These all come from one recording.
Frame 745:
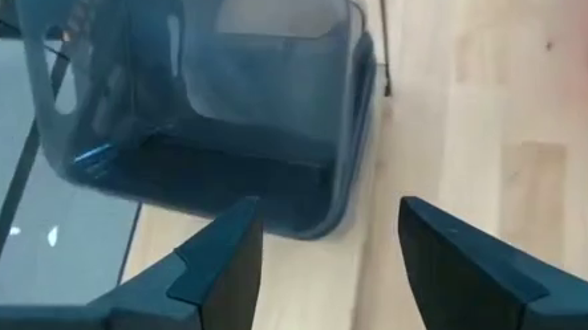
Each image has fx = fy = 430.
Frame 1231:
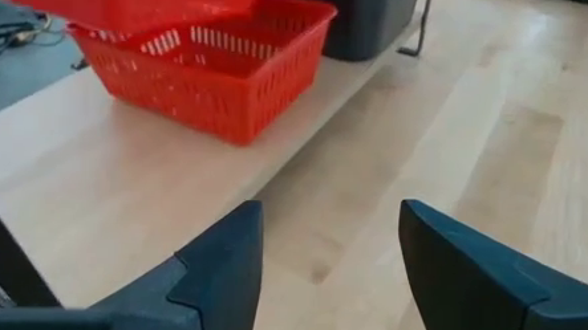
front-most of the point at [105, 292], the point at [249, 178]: the point at [105, 292]
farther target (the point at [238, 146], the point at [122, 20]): the point at [238, 146]
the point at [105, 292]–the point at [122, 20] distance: 5.0 inches
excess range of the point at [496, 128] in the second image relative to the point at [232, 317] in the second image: 11.3 inches
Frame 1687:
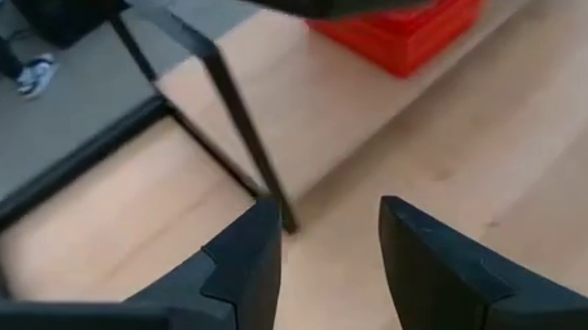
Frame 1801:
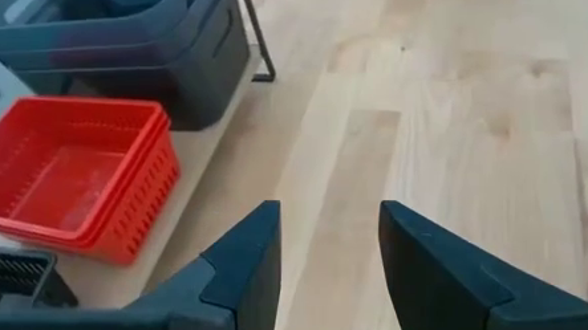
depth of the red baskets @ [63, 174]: 15.5 inches
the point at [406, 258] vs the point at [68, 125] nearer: the point at [406, 258]
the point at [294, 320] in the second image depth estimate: 9.6 inches
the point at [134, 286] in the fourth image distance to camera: 12.2 inches
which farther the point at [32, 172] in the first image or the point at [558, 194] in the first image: the point at [32, 172] in the first image
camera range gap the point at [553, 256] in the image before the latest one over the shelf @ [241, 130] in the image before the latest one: 2.1 inches
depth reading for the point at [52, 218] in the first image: 61.6 inches
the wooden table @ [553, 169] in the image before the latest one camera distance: 12.9 inches
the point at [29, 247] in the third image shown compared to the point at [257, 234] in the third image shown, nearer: the point at [257, 234] in the third image shown
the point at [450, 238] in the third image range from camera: 3.2 inches
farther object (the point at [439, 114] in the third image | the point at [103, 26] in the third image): the point at [103, 26] in the third image
